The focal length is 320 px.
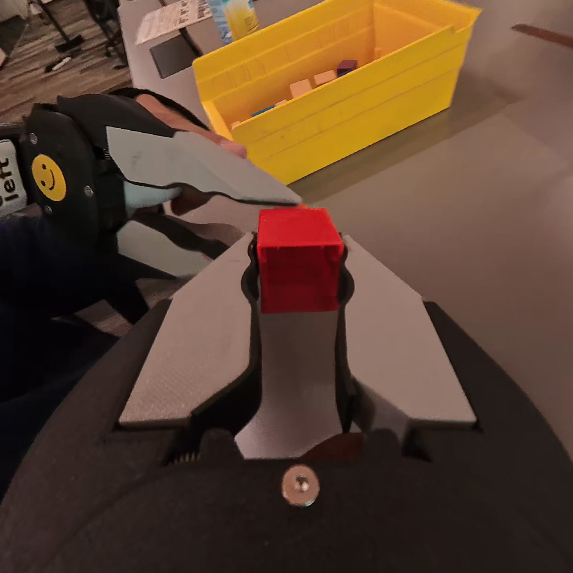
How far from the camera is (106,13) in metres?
2.897

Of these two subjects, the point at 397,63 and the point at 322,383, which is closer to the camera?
the point at 322,383

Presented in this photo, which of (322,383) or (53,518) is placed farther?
(322,383)

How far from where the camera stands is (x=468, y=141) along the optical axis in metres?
0.349

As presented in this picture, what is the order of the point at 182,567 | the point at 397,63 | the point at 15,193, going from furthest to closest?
the point at 397,63
the point at 15,193
the point at 182,567

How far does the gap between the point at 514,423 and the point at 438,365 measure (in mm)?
17

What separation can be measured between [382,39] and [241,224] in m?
0.361

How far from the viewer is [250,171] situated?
0.475 ft

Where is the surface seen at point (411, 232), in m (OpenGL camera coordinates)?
(0.124, 0.054, -0.307)

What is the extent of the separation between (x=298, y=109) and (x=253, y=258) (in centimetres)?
25.7

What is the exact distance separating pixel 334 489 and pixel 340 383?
0.028m

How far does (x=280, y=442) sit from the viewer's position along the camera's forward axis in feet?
0.801

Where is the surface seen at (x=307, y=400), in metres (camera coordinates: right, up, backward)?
(0.017, -0.087, -0.254)

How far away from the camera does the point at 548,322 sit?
23.3 centimetres

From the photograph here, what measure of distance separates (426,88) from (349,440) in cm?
37.7

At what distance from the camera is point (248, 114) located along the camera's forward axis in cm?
49.1

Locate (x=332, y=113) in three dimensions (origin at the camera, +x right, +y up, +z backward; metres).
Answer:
(0.051, 0.187, -0.329)

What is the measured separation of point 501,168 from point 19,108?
4469 millimetres

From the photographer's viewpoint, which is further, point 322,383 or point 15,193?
point 322,383

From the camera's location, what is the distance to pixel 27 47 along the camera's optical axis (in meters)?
4.630

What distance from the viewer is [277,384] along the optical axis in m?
0.266

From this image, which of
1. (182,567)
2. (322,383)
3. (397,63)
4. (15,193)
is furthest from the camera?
(397,63)

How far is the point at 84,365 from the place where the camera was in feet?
1.076
